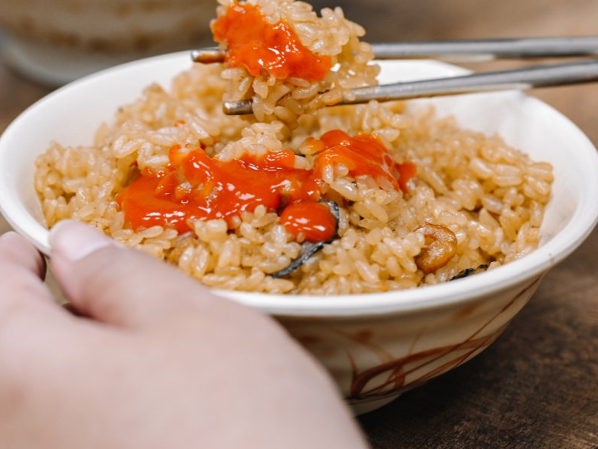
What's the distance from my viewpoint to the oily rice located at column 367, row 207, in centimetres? 27.4 cm
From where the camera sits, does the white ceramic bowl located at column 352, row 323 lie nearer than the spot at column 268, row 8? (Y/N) Y
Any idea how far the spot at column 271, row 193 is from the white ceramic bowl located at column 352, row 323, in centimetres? 3.8 cm
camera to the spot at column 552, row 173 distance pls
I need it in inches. 11.7 in
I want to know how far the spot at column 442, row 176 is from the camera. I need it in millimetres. 304 mm
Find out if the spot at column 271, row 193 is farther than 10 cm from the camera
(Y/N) Y
